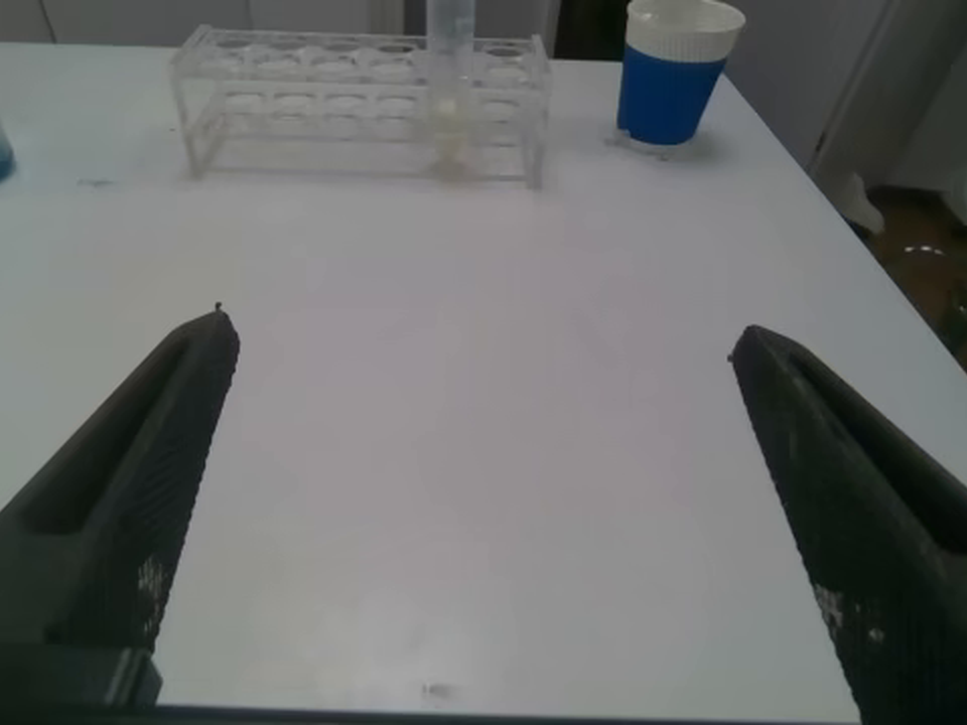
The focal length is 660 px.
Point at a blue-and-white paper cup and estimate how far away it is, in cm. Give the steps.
Pixel: (683, 31)
Edge pixels: (623, 68), (719, 78)
Size in the image = √((719 - 623)² + (78 - 68)²) = 97 px
Actual size ≈ 6.5 cm
Depth = focal length · actual size / size in the image = 660 · 6.5 / 97 = 44.2 cm
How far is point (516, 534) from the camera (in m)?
0.25
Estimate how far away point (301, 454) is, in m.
0.28
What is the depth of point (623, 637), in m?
0.23
